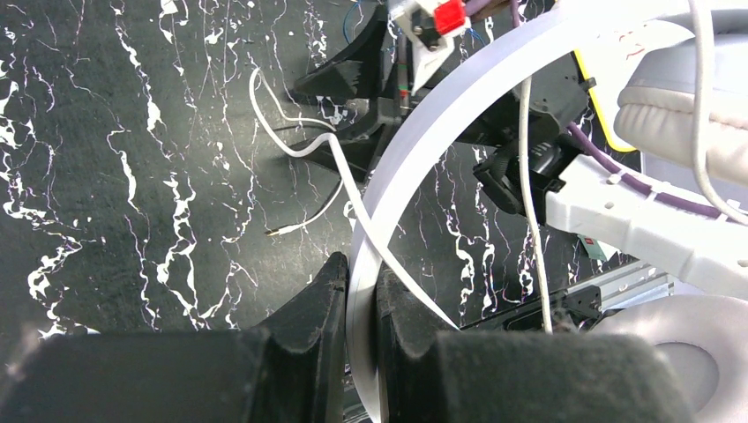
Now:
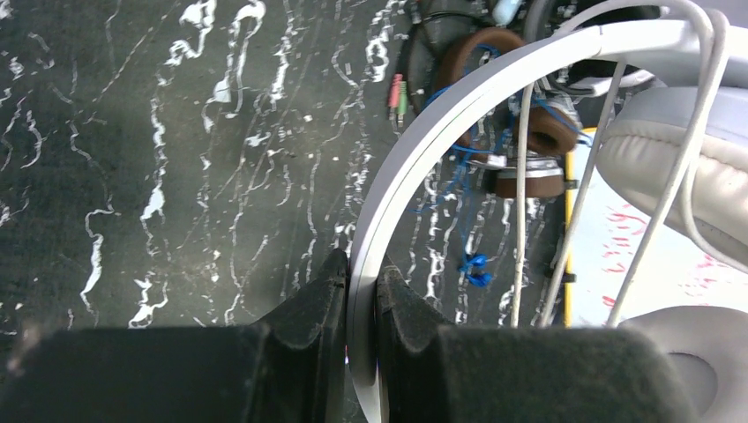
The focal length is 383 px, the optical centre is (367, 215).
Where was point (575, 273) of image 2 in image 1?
[593, 76]
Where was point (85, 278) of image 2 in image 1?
[125, 188]
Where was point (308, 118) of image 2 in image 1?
[251, 4]
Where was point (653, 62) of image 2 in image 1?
moved
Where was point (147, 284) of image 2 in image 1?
[174, 183]
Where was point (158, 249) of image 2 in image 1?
[171, 152]
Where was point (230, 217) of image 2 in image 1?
[218, 110]
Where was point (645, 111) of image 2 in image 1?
moved
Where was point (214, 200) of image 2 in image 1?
[200, 99]
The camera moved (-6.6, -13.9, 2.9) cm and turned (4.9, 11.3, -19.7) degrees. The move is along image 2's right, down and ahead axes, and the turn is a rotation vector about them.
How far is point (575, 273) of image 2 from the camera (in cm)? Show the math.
In image 1: (593, 76)
Lens distortion: small
With the camera's turn undone = (593, 76) rotated by (-4.9, -11.3, 19.7) degrees = (522, 185)
Parallax in y = 185 − 273 = -88 px
Pixels from centre = 185 − 215 = -30 px
Depth = (focal length × move down − pixels from centre × move ahead) ÷ parallax = (383 × (-13.9) − (-30) × 2.9) ÷ (-88) = (-5323.7 − (-87)) ÷ (-88) = -5236.7 ÷ (-88) = 59.5 cm
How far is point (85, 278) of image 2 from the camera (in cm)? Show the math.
In image 1: (125, 188)
Lens distortion: small
With the camera's turn undone = (125, 188) rotated by (-4.9, -11.3, 19.7) degrees = (31, 113)
Parallax in y = 113 − 278 = -165 px
Pixels from centre = 113 − 215 = -102 px
Depth = (focal length × move down − pixels from centre × move ahead) ÷ parallax = (383 × (-13.9) − (-102) × 2.9) ÷ (-165) = (-5323.7 − (-295.8)) ÷ (-165) = -5027.9 ÷ (-165) = 30.5 cm
